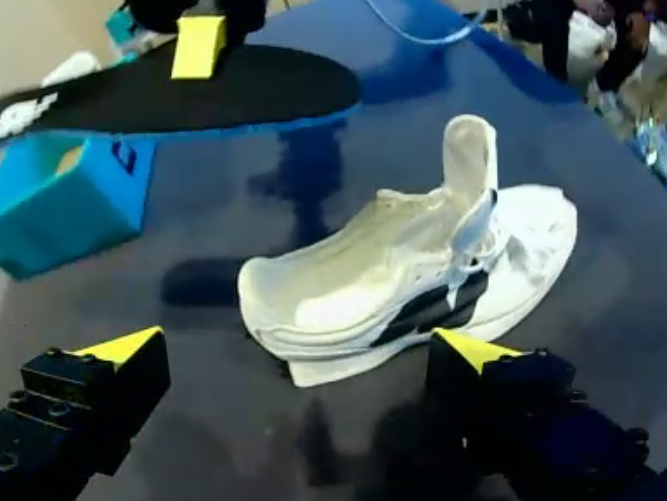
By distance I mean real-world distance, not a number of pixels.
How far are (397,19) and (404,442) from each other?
0.733 m

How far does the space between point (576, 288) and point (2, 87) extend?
275.1cm

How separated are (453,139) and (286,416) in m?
0.249

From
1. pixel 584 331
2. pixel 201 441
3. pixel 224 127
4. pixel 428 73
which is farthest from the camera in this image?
pixel 428 73

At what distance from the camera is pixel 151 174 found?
0.529m

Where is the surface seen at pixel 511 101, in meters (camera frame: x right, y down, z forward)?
(0.251, -0.194, 0.432)

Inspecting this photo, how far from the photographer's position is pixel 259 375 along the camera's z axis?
1.033 feet

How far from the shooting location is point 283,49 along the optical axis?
19.1 cm

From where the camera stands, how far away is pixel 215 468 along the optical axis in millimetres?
269

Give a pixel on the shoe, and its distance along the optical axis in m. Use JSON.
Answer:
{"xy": [407, 274], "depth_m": 0.216}

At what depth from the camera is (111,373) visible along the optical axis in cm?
6.8

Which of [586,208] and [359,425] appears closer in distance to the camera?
[359,425]

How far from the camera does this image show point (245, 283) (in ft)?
0.745

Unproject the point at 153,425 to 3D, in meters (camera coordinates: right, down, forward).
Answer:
(-0.169, 0.179, 0.300)

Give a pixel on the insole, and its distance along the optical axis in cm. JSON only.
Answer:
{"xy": [181, 99], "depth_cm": 14.9}

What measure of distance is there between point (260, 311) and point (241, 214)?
23.3 centimetres

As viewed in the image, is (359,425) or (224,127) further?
(359,425)

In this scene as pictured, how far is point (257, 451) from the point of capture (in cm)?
27.4

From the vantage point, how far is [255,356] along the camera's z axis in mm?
327
